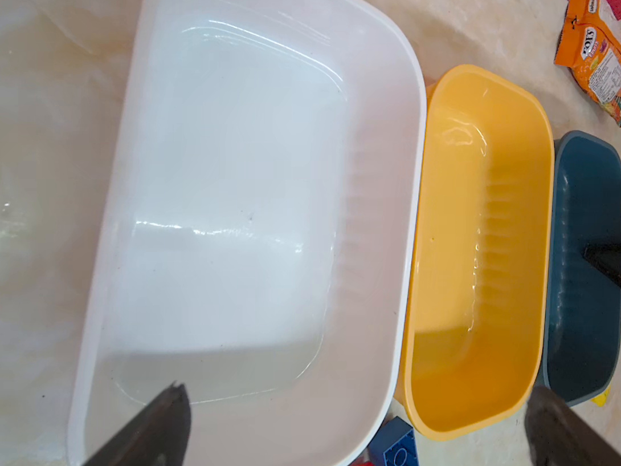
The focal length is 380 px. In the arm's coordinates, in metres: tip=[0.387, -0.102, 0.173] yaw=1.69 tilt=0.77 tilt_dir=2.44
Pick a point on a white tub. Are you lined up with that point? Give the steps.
White tub: pixel (256, 239)
Going straight down, the gripper lands at: (194, 287)
Gap right in the picture ≈ 0.037 m
Gap up in the picture ≈ 0.024 m
Picture right, in the arm's axes = (cos(yaw), sin(yaw)) = (cos(1.69), sin(1.69)) = (-0.119, 0.993)
Picture up, in the arm's axes = (-sin(yaw), cos(yaw)) = (-0.993, -0.119)
Move = gap right · picture right + gap up · picture up = 0.037 · (-0.119, 0.993) + 0.024 · (-0.993, -0.119) = (-0.028, 0.034) m
Goal = tip + move = (0.387, -0.102) + (-0.028, 0.034) = (0.359, -0.068) m
Length of the move = √((-0.028)² + 0.034²) = 0.044 m
Lined up (within 0.02 m)? 0.044 ≥ 0.02, so no
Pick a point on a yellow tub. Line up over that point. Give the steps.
Yellow tub: pixel (473, 339)
Going straight down, the gripper lands at: (194, 287)
Gap right in the picture ≈ 0.249 m
Gap up in the picture ≈ -0.076 m
Picture right, in the arm's axes = (cos(yaw), sin(yaw)) = (cos(1.69), sin(1.69)) = (-0.119, 0.993)
Picture up, in the arm's axes = (-sin(yaw), cos(yaw)) = (-0.993, -0.119)
Move = gap right · picture right + gap up · picture up = 0.249 · (-0.119, 0.993) + (-0.076) · (-0.993, -0.119) = (0.046, 0.256) m
Goal = tip + move = (0.387, -0.102) + (0.046, 0.256) = (0.433, 0.154) m
Length of the move = √(0.046² + 0.256²) = 0.260 m
Lined up to begin with (within 0.02 m)? 0.260 ≥ 0.02, so no
